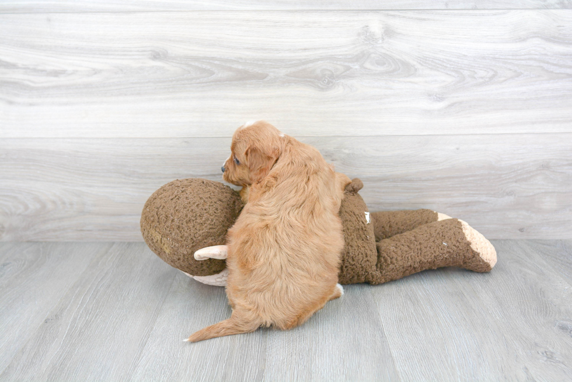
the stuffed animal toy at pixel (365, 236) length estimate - 509 mm
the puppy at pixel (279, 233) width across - 145 mm
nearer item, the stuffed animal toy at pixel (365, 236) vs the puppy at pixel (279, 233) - the puppy
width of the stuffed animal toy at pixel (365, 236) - 144 mm
